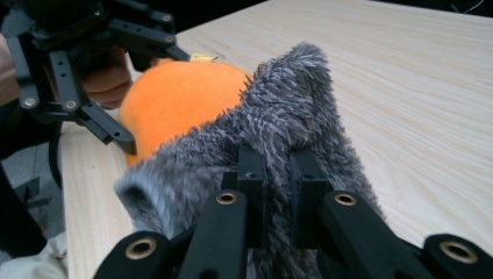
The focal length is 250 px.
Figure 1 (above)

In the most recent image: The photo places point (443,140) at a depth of twenty-two centimetres.
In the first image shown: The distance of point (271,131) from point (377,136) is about nineteen centimetres.
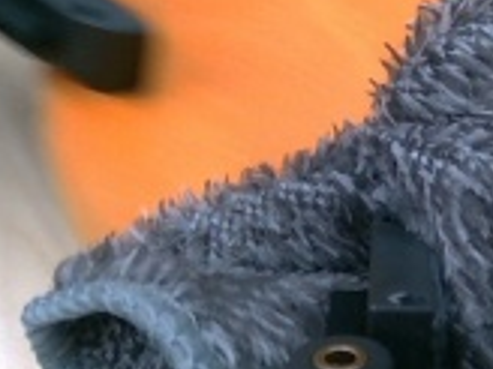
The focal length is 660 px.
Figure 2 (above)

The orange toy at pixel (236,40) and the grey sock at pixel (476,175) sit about six centimetres from each other.
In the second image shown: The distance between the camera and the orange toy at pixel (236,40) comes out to thirteen centimetres.
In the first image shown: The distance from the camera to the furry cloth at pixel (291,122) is nine centimetres.
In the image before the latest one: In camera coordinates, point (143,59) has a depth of twenty-one centimetres.
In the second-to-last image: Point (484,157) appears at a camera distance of twenty centimetres.
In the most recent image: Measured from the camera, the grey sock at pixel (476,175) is nine centimetres away.
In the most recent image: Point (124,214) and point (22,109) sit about seventeen centimetres from each other.
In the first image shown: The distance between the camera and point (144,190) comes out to nine centimetres.
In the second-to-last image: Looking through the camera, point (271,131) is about nine centimetres away.
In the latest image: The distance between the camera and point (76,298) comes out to ten centimetres.
